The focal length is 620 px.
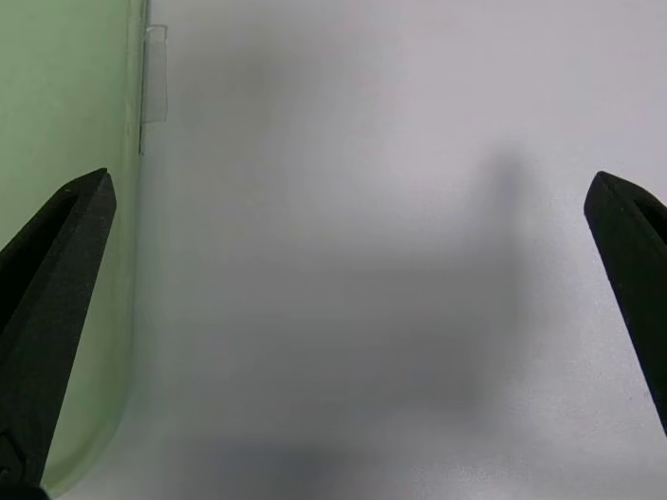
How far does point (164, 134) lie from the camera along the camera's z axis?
181 millimetres

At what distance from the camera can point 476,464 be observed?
0.167 m

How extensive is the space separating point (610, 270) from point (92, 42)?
157mm

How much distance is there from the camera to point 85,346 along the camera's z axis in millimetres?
175

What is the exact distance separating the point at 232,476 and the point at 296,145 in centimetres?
9.5

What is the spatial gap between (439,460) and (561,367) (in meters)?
0.040

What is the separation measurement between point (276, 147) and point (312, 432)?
3.18 inches

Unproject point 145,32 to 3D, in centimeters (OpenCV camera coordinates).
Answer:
(-5.8, -6.7, 18.4)

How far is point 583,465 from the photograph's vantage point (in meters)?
0.165

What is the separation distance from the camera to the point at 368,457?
0.555 feet

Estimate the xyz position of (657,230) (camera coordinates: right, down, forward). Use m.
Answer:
(0.052, -0.003, 0.103)

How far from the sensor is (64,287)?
0.303 ft

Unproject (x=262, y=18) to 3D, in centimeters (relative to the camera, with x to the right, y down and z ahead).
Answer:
(-2.2, -7.0, 18.2)

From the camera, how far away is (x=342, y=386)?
17.1 centimetres

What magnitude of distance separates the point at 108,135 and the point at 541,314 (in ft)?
0.439

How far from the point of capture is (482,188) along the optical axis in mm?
173

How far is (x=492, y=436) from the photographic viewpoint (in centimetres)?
16.7

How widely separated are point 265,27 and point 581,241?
0.358 feet
